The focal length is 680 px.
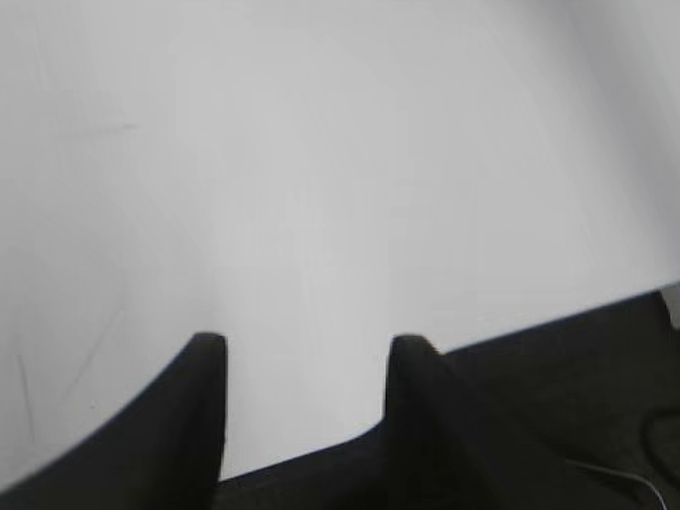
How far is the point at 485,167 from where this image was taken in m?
0.376

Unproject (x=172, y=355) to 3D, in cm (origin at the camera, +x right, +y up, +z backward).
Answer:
(-8.1, -4.9, -32.8)

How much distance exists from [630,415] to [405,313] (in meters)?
0.884

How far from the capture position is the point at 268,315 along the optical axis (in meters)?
0.338

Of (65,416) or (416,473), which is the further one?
(65,416)

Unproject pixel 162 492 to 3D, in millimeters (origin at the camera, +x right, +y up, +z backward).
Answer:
(-18, -24, -69)

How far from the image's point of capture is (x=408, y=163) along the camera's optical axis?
14.64 inches

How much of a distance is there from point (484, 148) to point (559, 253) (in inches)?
2.71

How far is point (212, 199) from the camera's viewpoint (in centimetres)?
35.4

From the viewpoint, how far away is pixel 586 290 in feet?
1.179

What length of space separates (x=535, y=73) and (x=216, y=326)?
23.2 cm

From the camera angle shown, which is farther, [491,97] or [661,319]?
[661,319]

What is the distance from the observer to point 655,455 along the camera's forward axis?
1084 mm

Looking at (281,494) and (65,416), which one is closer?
(65,416)

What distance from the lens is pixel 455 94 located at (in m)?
0.387

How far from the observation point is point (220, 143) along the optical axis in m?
0.364

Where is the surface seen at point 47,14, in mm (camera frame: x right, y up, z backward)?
(-167, 137, -376)

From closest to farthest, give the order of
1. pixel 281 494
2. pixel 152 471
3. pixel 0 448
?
pixel 152 471 → pixel 0 448 → pixel 281 494

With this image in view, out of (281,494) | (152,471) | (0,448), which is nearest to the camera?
(152,471)

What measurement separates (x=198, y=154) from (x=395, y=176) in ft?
0.353

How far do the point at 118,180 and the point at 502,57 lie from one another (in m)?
0.229

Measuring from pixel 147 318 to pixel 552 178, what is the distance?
22.7 cm

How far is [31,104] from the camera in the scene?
14.10 inches
